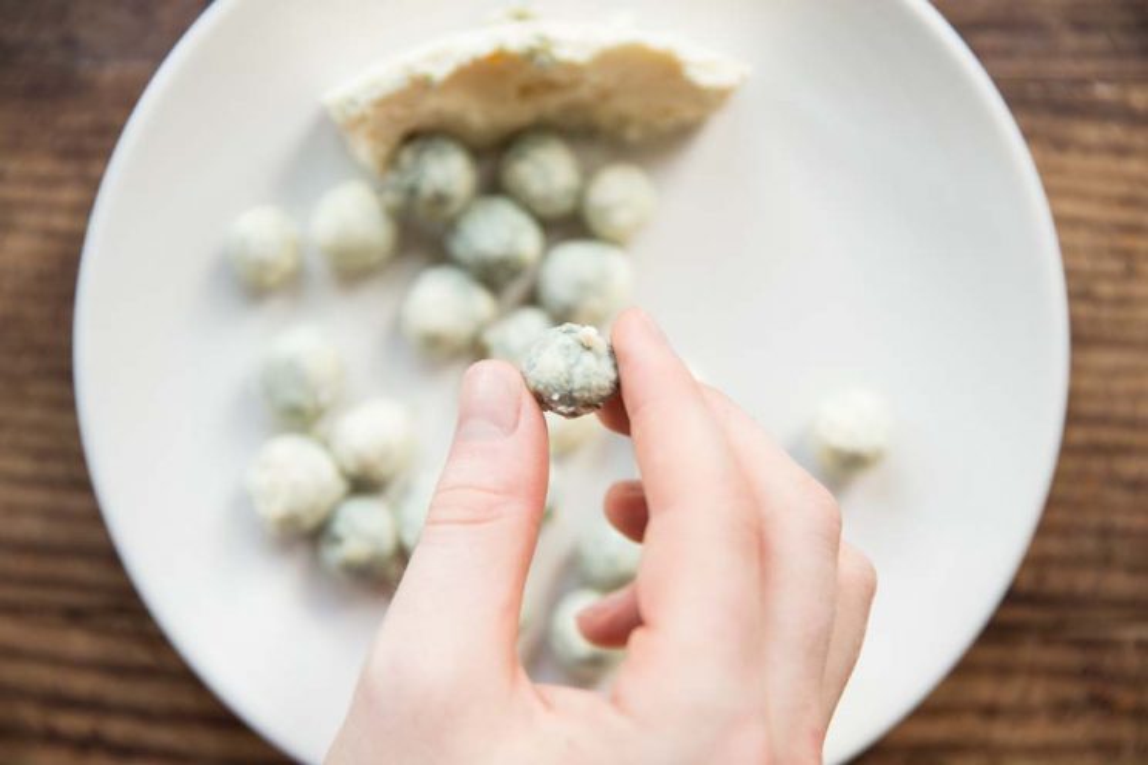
For my lab report, what is the width of the cheese ball held in fingers located at <571, 370>?
18 millimeters.
How long is the wedge of blue cheese located at <534, 87> in actual size?
[a] 149 millimeters [b] 102 millimeters
[b] 102 millimeters
how wide is the blue cheese ball located at <293, 485>, more than 10 millimeters?
[a] No [b] Yes
[b] Yes
Tell me the distance from the camera to the wedge of blue cheese located at <534, 87>.
[a] 413 millimeters [b] 976 millimeters [c] 635 millimeters
[a] 413 millimeters
hey which is further back, the blue cheese ball located at <293, 485> or the cheese ball held in fingers located at <571, 370>
[a] the cheese ball held in fingers [b] the blue cheese ball
[b] the blue cheese ball
Tell me how far it is between the cheese ball held in fingers located at <571, 370> and the wedge of blue cheese located at <534, 87>.
[a] 44 millimeters [b] 69 millimeters [c] 110 millimeters
[c] 110 millimeters
